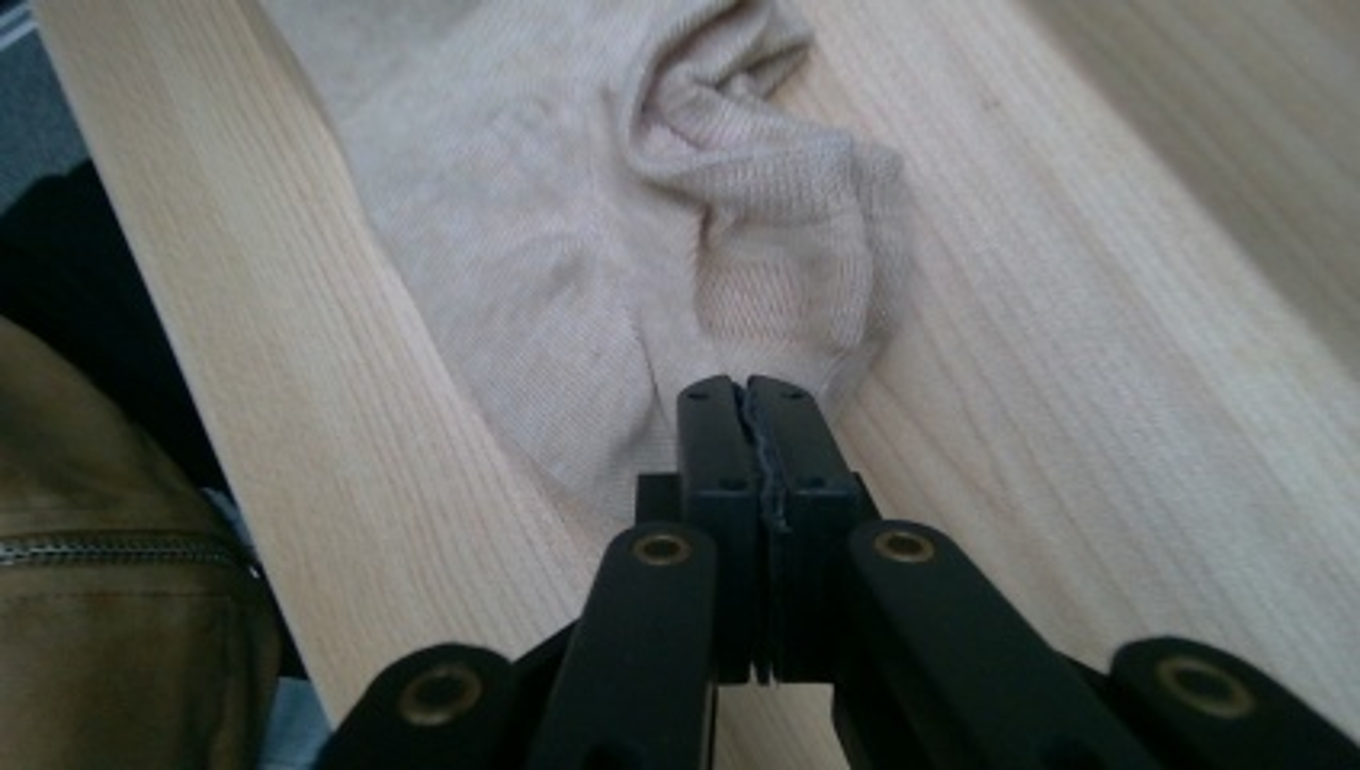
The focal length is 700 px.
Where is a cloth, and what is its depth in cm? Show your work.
Position in the image: (643, 239)
Opposite edges: (404, 279), (767, 94)
Span in the image = √((767 - 404)² + (279 - 94)²) = 407 px
Actual span ≈ 7.9 cm
Distance = focal length · actual span / span in the image = 700 · 7.9 / 407 = 13.6 cm
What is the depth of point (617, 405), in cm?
12.6
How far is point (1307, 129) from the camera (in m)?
0.116
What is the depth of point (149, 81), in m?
0.154
